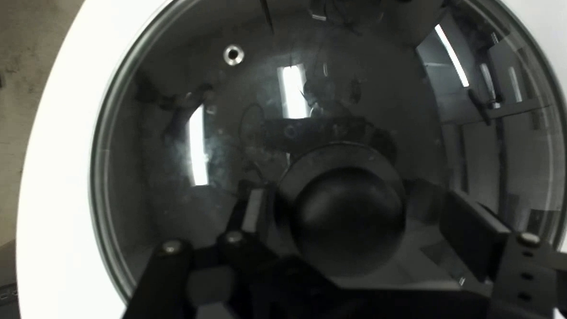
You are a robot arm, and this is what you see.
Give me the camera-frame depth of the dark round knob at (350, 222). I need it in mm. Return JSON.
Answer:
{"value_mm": 148}
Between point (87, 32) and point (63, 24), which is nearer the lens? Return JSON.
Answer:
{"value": "point (87, 32)"}
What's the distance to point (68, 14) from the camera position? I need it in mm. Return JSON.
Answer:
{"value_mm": 1054}
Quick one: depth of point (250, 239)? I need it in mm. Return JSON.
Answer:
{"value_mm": 115}
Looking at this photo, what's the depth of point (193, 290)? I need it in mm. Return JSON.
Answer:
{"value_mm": 97}
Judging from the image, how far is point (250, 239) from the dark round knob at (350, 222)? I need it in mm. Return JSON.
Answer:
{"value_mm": 51}
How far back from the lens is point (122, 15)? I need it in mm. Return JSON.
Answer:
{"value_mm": 281}
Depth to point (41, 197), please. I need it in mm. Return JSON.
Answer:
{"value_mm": 307}
